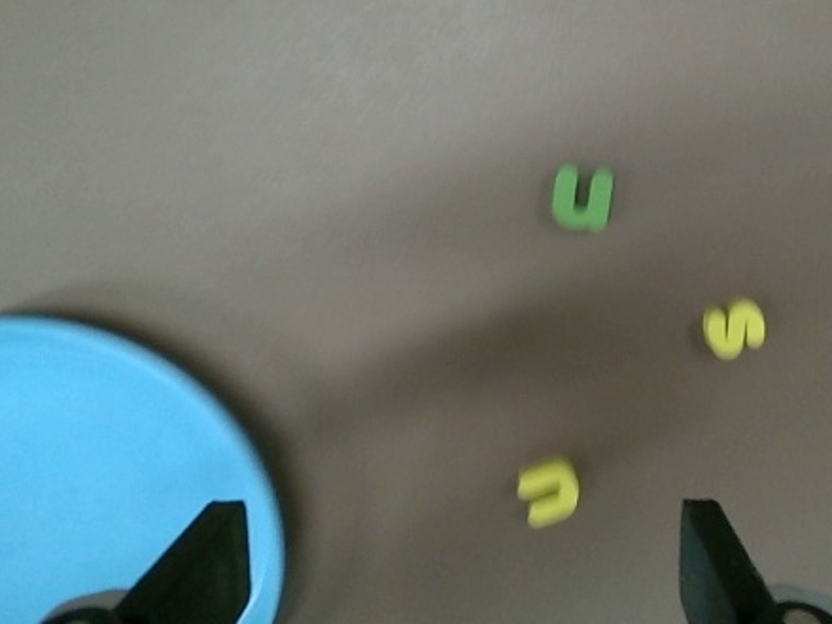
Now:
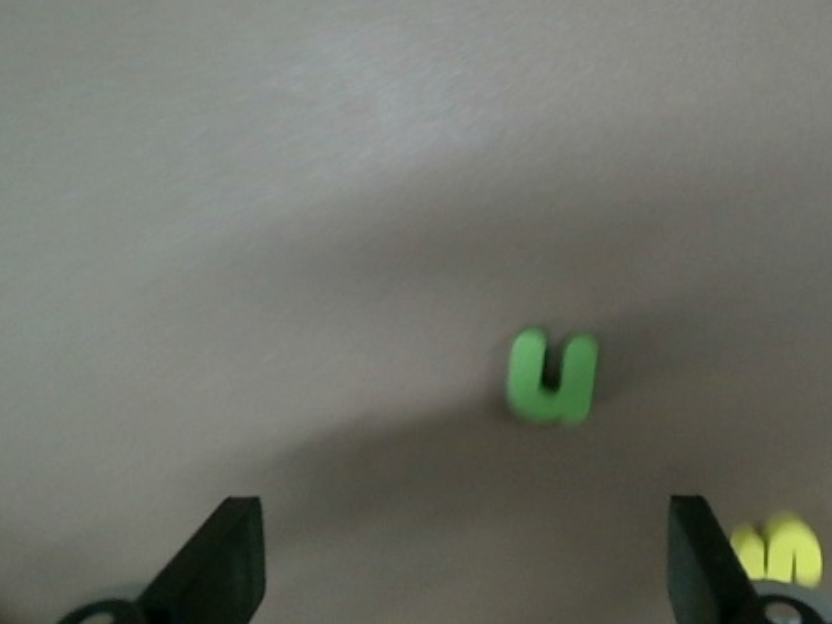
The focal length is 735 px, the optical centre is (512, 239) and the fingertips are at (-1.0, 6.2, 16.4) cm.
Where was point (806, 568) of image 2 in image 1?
[754, 333]
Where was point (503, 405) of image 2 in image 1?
[549, 218]
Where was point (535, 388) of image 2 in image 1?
[571, 207]
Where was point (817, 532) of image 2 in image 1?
[763, 311]
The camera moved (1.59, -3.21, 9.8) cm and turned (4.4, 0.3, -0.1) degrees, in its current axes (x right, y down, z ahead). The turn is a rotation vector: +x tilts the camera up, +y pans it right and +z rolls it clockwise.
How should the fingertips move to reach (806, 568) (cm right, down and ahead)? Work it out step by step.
In image 1: (754, 333)
Lens distortion: small
Without the rotation = (754, 333) rotated by (-4.4, -0.3, 0.1) degrees = (753, 391)
Shift in y = 391 - 568 = -177 px
Pixels from centre = 391 - 239 = 152 px
Depth = (focal length * move down - pixels from centre * move ahead) / shift = (735 * (-3.21) - 152 * 9.8) / (-177) = (-2359.35 - 1489.6) / (-177) = -3848.95 / (-177) = 21.7 cm
Right of the camera ~ 8.8 cm
Down from the camera ~ 9.9 cm
From the fingertips = (right, down, depth) - fingertips = (8.8, 9.9, 21.7) - (-1.0, 6.2, 16.4) = (9.8, 3.7, 5.3) cm
If I closed now, would that point be between the fingertips? no
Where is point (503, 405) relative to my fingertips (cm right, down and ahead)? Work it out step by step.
In image 1: (549, 218)
Lens distortion: small
Without the rotation = (549, 218) rotated by (-4.4, -0.3, 0.1) degrees = (545, 275)
Shift in y = 275 - 405 = -130 px
Pixels from centre = 275 - 239 = 36 px
Depth = (focal length * move down - pixels from centre * move ahead) / shift = (735 * (-3.21) - 36 * 9.8) / (-130) = (-2359.35 - 352.8) / (-130) = -2712.15 / (-130) = 20.9 cm
Right of the camera = (x - centre x) * depth / focal length = (503 - 512) * 20.9 / 735 = -0.3 cm
Down from the camera = (y - centre y) * depth / focal length = (405 - 239) * 20.9 / 735 = 4.7 cm
From the fingertips = (right, down, depth) - fingertips = (-0.3, 4.7, 20.9) - (-1.0, 6.2, 16.4) = (0.7, -1.5, 4.5) cm
If I closed now, would that point be between the fingertips? no
